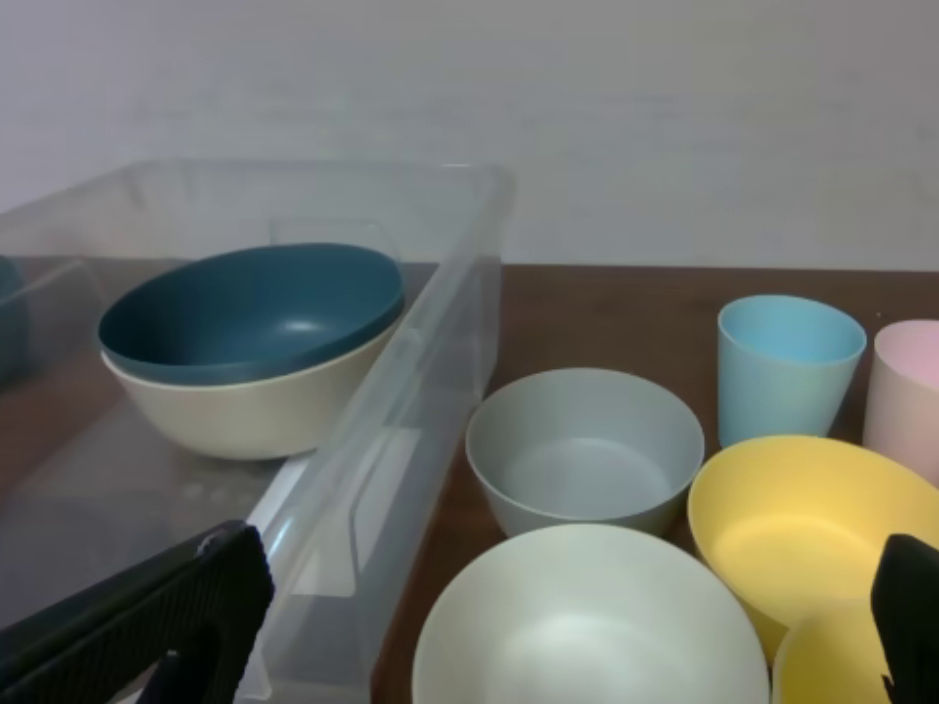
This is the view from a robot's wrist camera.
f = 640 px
Question: How much do I need to move up or down, in my own frame, to center the gripper on the bowl @ [587, 616]?
Answer: 14.5 centimetres down.

Question: What's the approach distance from the fingertips to the pink cup?
Answer: 19.4 centimetres.

Question: quick check: the pink cup left or right of the tool tip
Answer: Right.

Question: quick check: the container @ [73, 491] left or right of the tool tip
Answer: Left.

Question: How much further along its pointing direction must the tool tip go to reach the level of the bowl @ [587, 616]?
Answer: 12.7 centimetres.

Question: Where does the bowl @ [587, 616] sit laterally compared with the fingertips?
Answer: 1.0 centimetres to the right.

